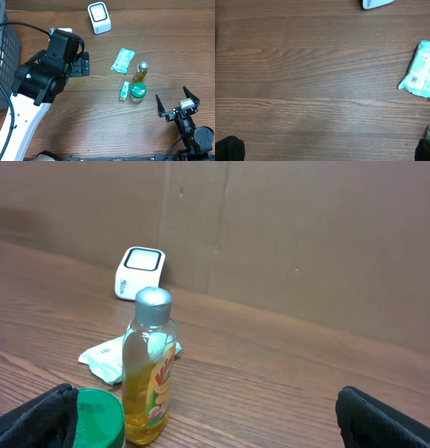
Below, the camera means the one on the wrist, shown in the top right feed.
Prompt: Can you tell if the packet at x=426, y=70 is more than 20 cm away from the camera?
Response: yes

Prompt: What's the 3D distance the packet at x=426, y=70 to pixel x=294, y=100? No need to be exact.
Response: Best guess: 30 cm.

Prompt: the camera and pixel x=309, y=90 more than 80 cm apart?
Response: no

